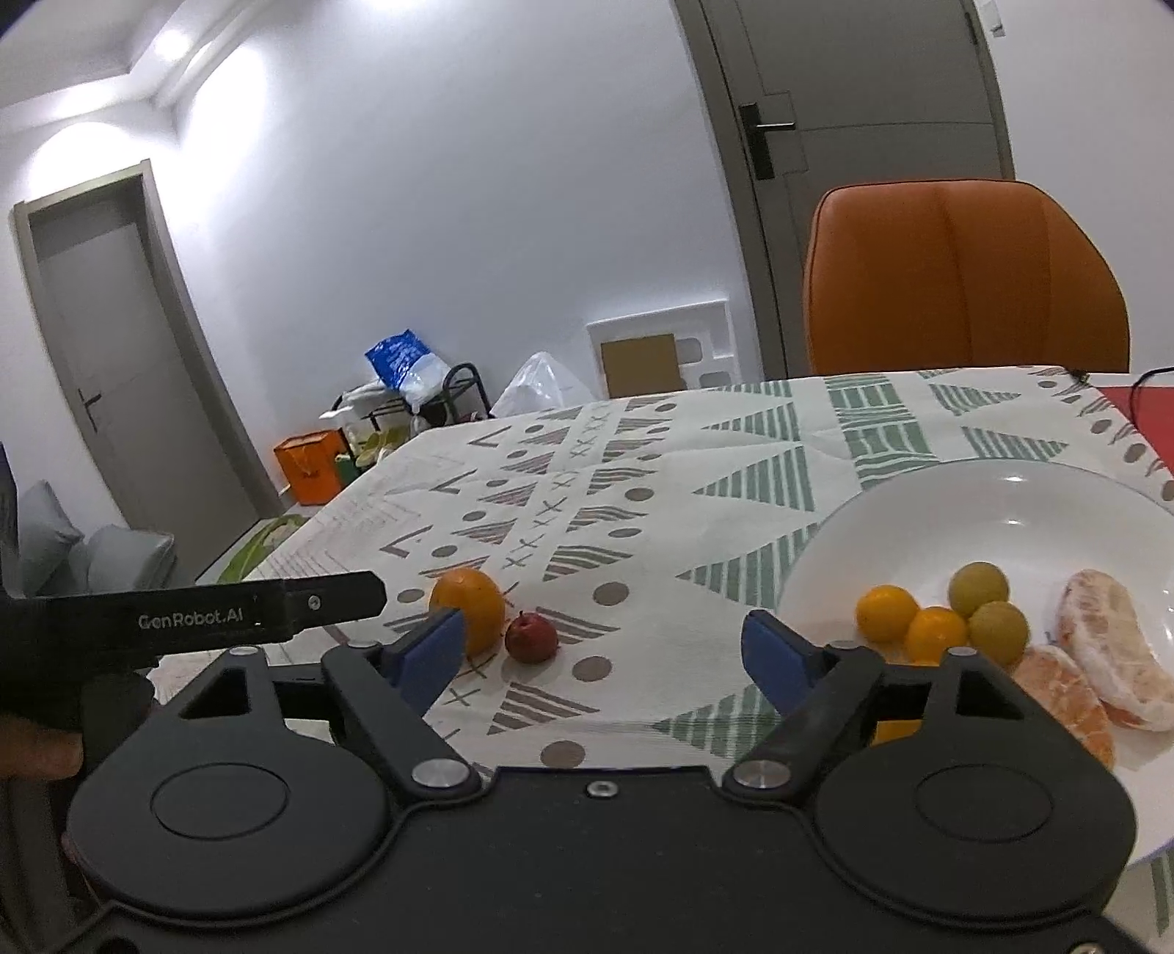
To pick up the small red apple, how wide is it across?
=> 2.5 cm
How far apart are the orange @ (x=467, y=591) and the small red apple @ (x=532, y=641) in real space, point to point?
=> 4.2 cm
